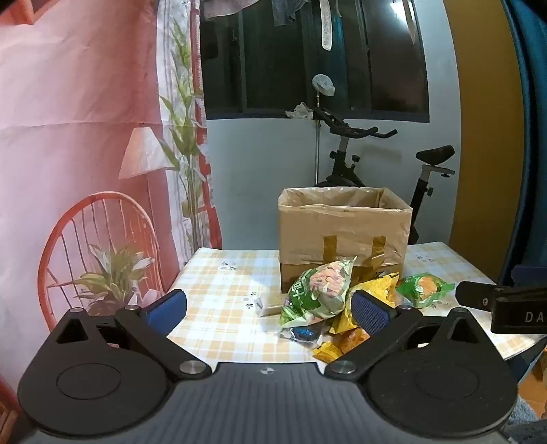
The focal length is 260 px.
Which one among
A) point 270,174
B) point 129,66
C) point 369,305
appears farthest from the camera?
point 270,174

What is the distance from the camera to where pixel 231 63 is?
1456 millimetres

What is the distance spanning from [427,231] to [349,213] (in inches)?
52.83

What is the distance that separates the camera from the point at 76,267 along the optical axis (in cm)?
34.7

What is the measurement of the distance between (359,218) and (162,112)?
1.966 feet

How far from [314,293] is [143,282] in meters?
0.413

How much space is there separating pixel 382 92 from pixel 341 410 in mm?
2040

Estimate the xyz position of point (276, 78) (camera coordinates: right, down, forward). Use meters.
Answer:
(0.068, -1.191, 1.724)

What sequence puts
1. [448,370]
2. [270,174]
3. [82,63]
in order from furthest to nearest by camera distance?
1. [270,174]
2. [82,63]
3. [448,370]

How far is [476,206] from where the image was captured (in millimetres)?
793

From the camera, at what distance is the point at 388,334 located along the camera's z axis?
0.074 metres

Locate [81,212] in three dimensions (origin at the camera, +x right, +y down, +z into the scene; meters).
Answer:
(-0.330, -0.035, 0.366)

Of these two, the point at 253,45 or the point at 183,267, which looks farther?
the point at 253,45

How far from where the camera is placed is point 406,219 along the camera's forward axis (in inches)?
19.49

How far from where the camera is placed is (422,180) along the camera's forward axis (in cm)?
123.2

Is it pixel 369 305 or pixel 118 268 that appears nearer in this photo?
pixel 369 305

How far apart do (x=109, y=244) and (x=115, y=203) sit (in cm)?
8.7

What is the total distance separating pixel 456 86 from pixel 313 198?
1364 mm

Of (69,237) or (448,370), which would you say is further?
(69,237)

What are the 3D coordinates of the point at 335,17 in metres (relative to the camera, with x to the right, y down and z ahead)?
(0.597, -1.889, 1.603)

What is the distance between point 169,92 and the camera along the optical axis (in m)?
0.661

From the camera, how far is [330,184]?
1693 mm

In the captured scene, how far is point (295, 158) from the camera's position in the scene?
1.838 metres
